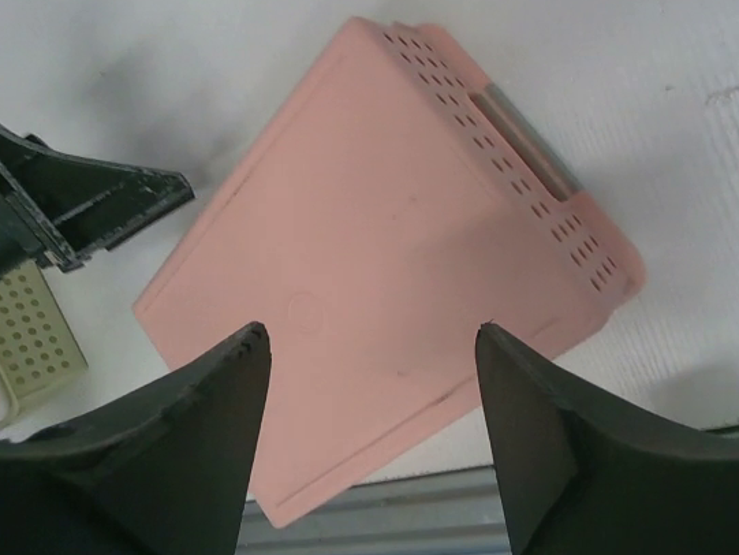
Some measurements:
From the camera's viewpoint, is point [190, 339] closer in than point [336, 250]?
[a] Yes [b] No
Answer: b
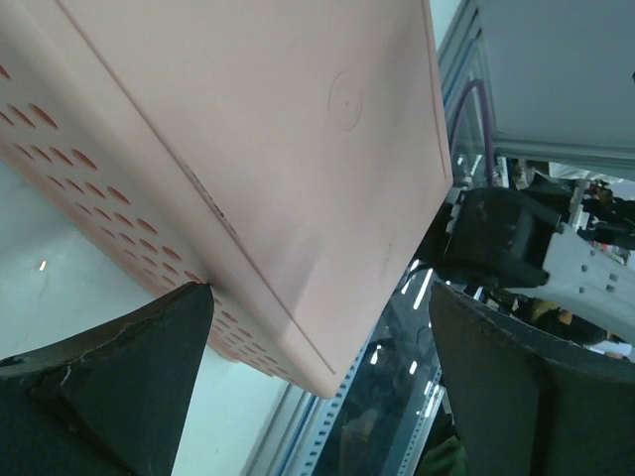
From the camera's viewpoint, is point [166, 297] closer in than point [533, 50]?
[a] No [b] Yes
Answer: b
